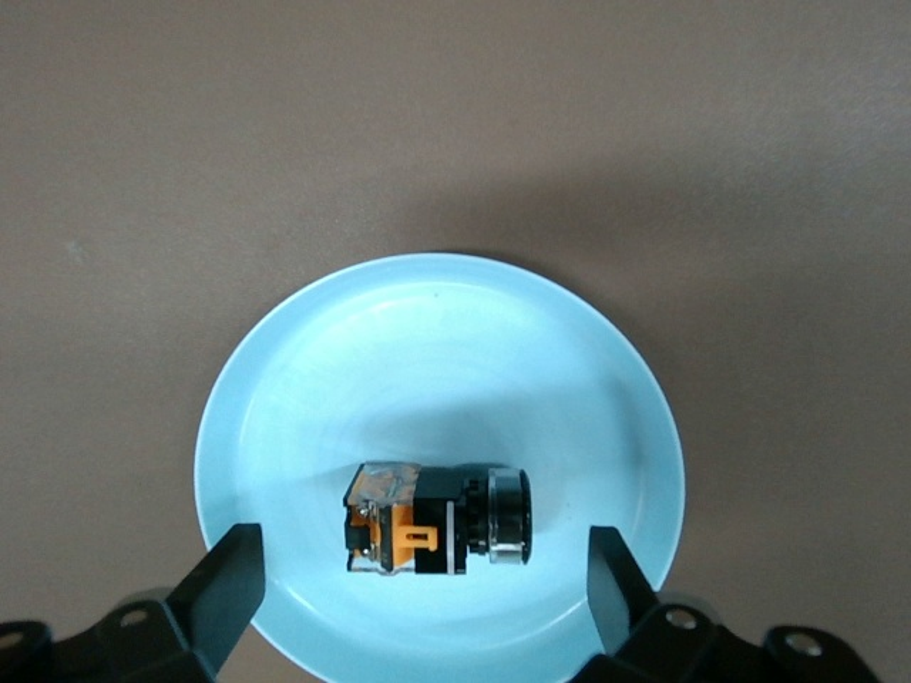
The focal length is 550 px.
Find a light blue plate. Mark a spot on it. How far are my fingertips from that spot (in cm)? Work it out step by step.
Where the fingertips would meet: at (425, 556), depth ≈ 16.4 cm
Light blue plate: at (432, 359), depth ≈ 20.9 cm
Ahead = object depth − fingertip depth = 20.9 − 16.4 = 4.5 cm
Right of the fingertips ≈ 0.0 cm
Down from the fingertips ≈ -5.8 cm
Total distance = √(ahead² + right² + down²) = √(4.5² + 0.0² + (-5.8)²) = 7.3 cm
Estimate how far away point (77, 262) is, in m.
0.217
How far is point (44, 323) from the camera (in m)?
0.222
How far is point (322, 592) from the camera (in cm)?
23.3
